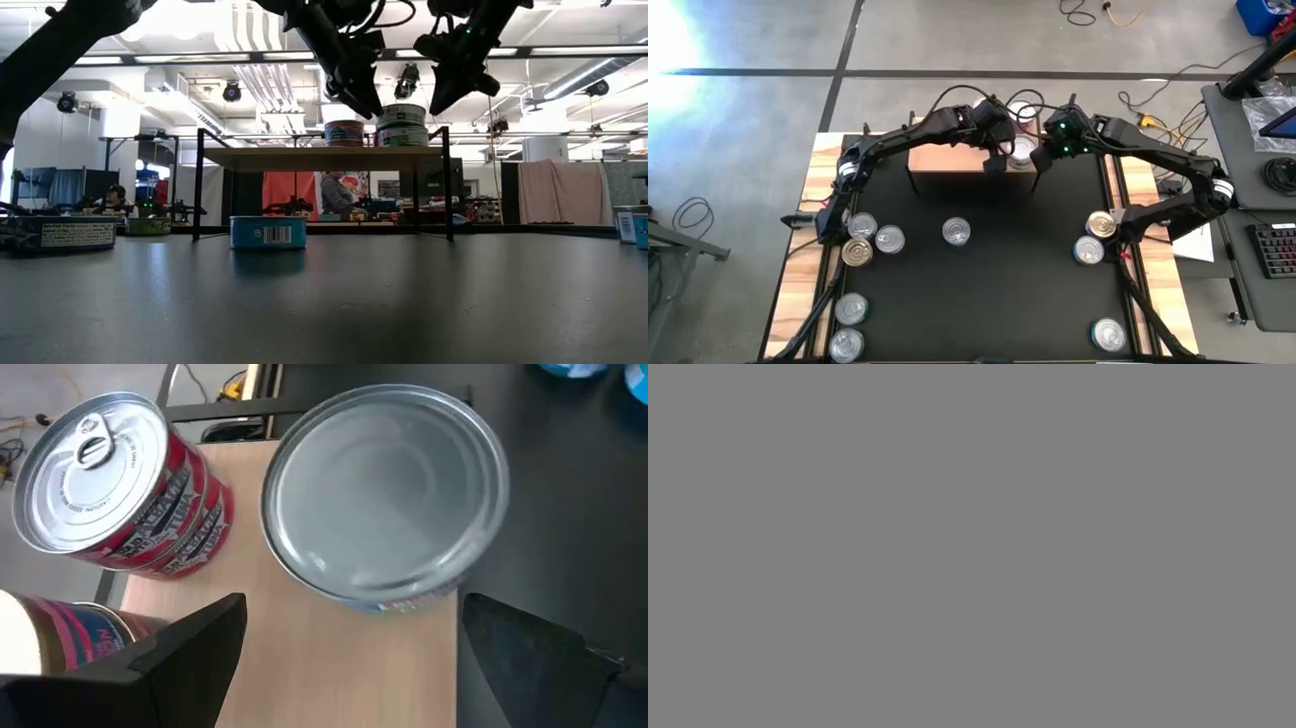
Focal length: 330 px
What's the planar correction from the current tool axis to the pink-labelled can at (51,637)? Reply in plain English.
=> In the wrist camera view, aligning the jaws with the pink-labelled can at (51,637) takes a move of 10.2 cm left and 1.0 cm down.
Guess how far the pink-labelled can at (51,637) is from the lens. Reply in plain English.
=> Looking through the camera, the pink-labelled can at (51,637) is about 10.9 cm away.
